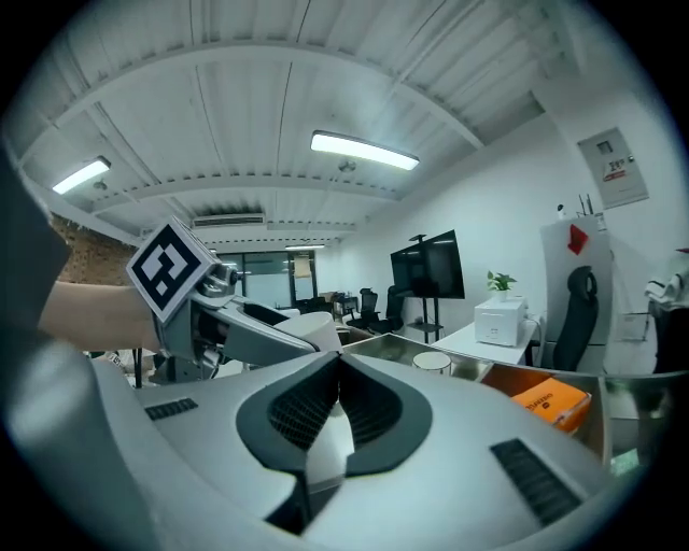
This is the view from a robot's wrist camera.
Q: What's the range from the camera to the white mug at column 431, row 362? Tell me briefly.
A: The white mug at column 431, row 362 sits about 0.9 feet away.
Q: Is the gap between the camera and the surface at column 477, row 185 smaller than 3 feet?
A: no
Q: How distant is the white mug at column 431, row 362 from the surface at column 403, row 147? Tell me briefly.
A: Around 7.7 feet, point to point.
Q: Can you see whether the surface at column 307, row 270 or the surface at column 403, row 147 is farther from the camera? Tell me briefly.
A: That would be the surface at column 307, row 270.
Q: Looking at this photo, would you say the surface at column 301, row 258 is nearer to the camera than the surface at column 478, row 193?
A: no
